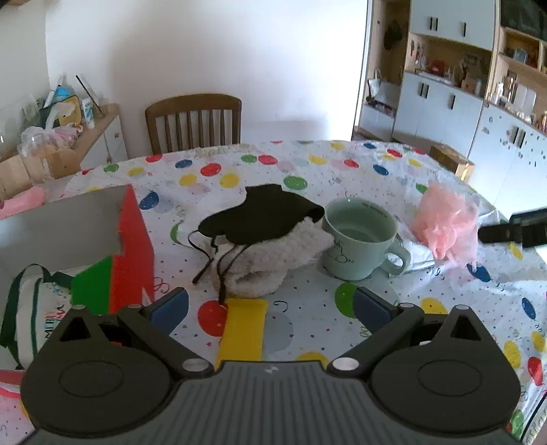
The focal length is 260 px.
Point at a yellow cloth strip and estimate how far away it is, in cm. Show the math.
Pixel: (244, 329)
Edges: (223, 331), (263, 336)
Apparent size = sqrt((263 - 223)^2 + (336 - 331)^2) = 40 px
Actual size: about 3.8 cm
Distance = focal length * actual size / apparent size = 260 * 3.8 / 40 = 24.7 cm
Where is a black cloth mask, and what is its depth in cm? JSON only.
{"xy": [263, 214], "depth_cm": 27.7}
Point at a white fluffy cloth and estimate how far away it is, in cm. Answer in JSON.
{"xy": [274, 264], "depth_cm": 23.6}
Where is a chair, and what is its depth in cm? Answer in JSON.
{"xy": [195, 120], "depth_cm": 109.6}
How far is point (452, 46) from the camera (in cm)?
148.7
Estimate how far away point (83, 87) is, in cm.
75.2
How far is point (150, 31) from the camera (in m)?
0.771
